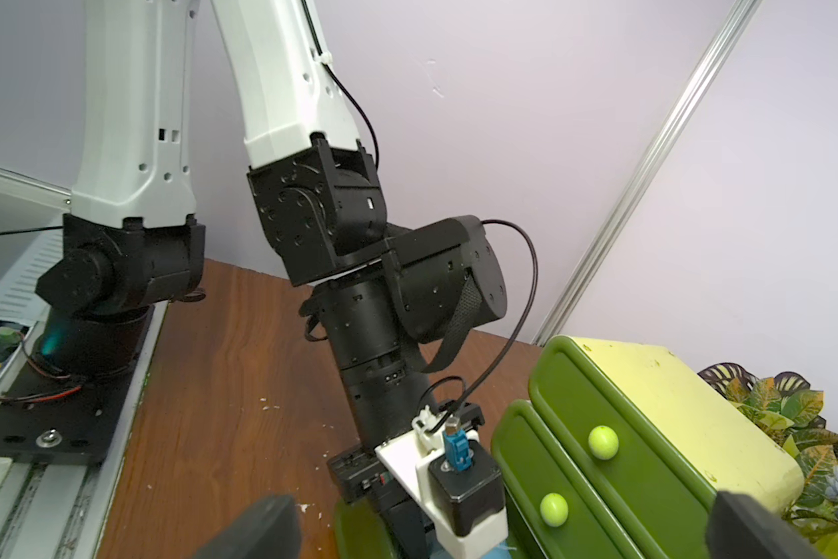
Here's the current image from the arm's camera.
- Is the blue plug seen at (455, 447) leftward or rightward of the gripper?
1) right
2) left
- 2) left
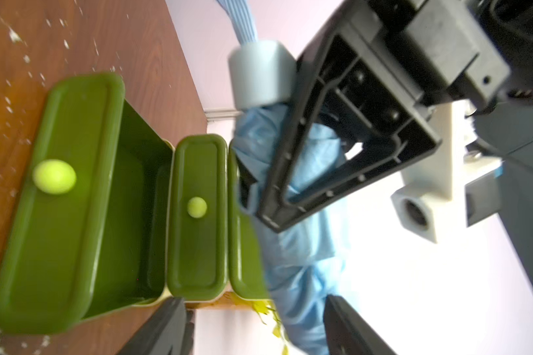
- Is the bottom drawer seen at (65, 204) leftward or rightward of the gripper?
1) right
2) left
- 2) left
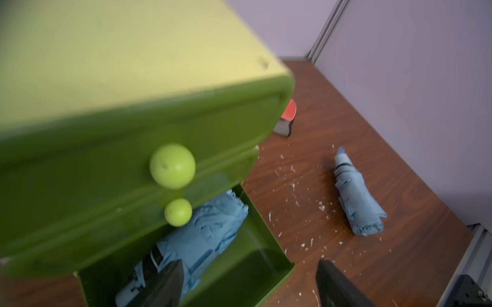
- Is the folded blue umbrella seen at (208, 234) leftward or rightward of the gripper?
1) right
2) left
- 2) left
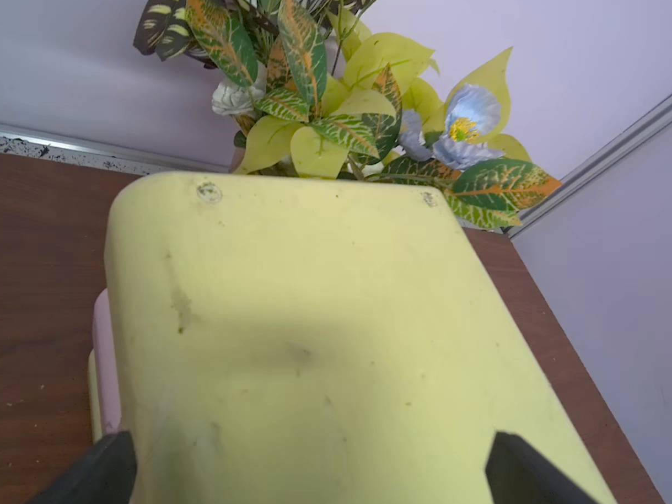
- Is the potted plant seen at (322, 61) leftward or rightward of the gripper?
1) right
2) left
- 1) right
